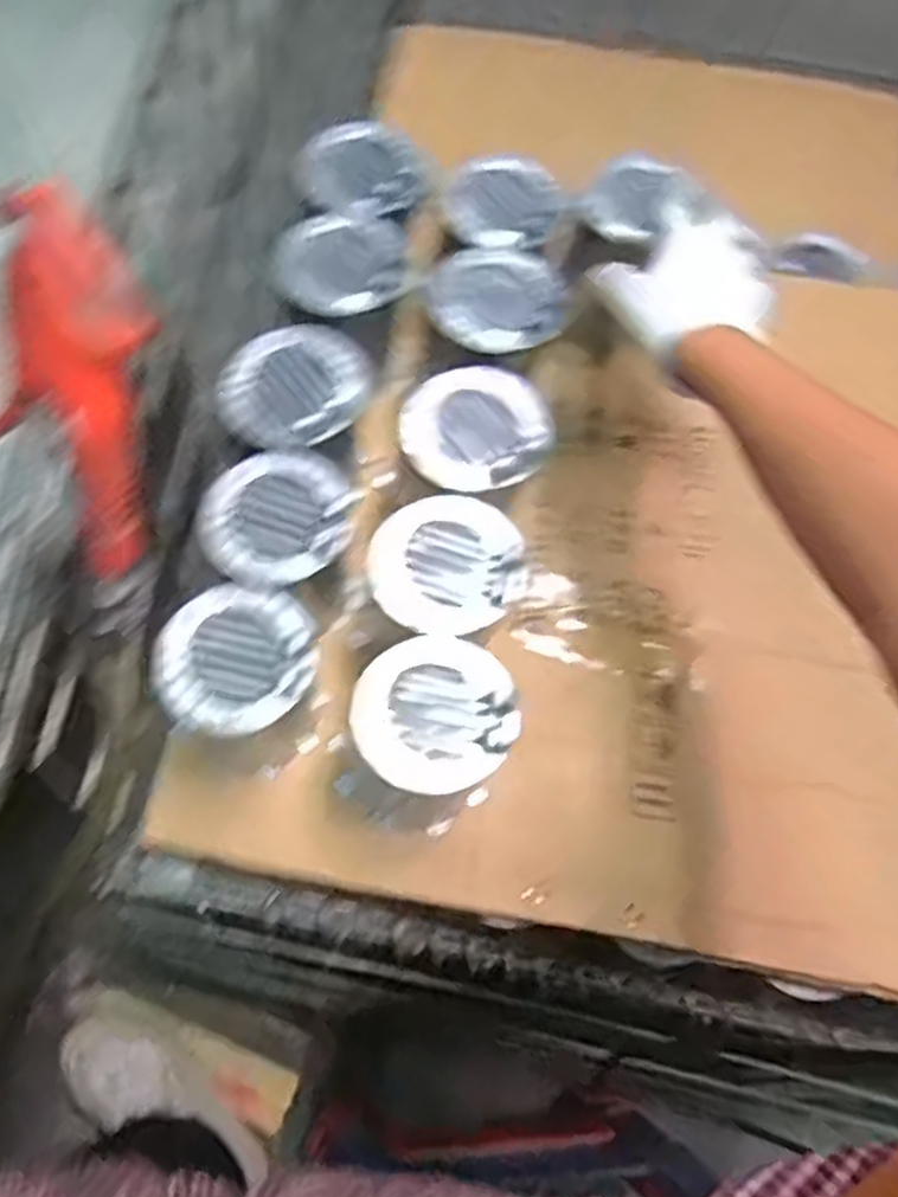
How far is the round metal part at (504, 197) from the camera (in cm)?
65.9
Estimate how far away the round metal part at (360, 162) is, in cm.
66.6
